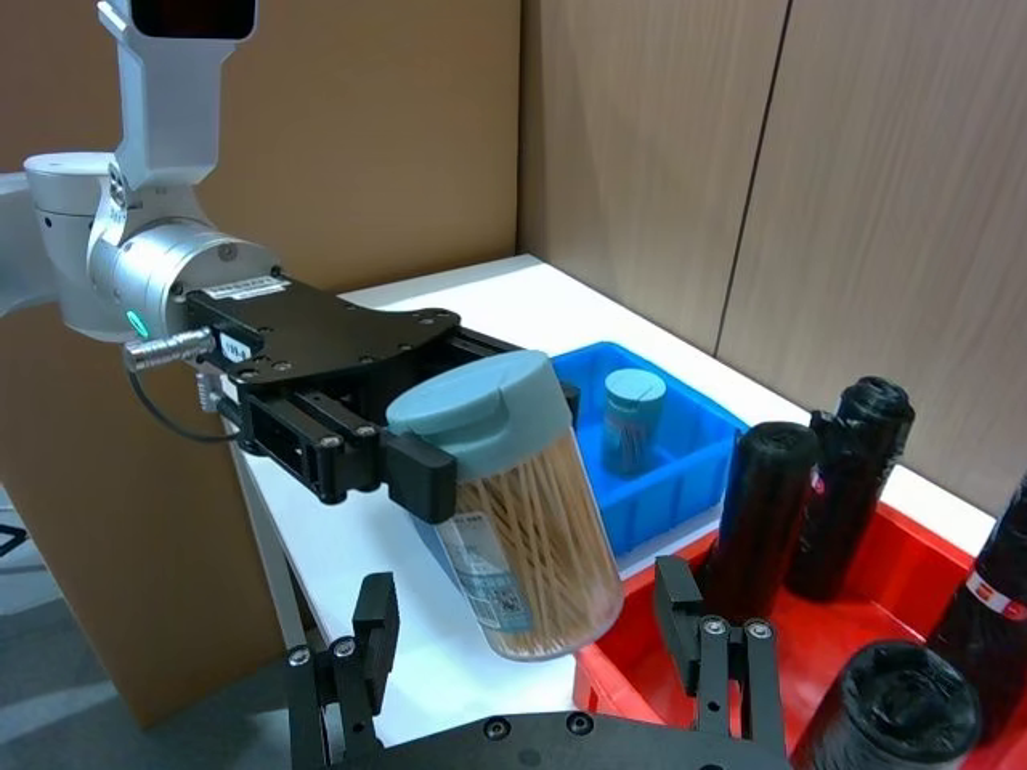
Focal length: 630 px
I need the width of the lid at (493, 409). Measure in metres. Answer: 0.038
